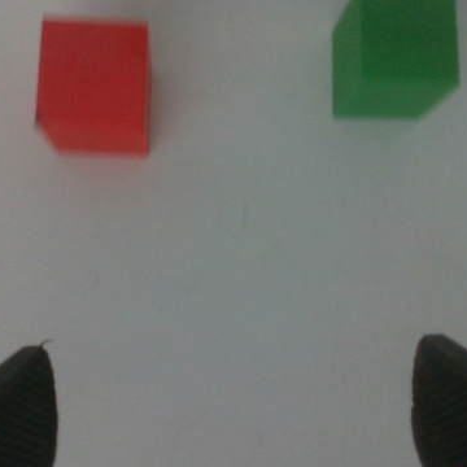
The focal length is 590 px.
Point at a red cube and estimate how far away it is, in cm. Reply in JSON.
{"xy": [94, 66], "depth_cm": 26.8}
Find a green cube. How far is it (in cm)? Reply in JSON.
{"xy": [393, 34], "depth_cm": 27.4}
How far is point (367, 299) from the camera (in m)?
0.316
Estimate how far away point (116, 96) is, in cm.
26.8
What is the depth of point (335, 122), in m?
0.325
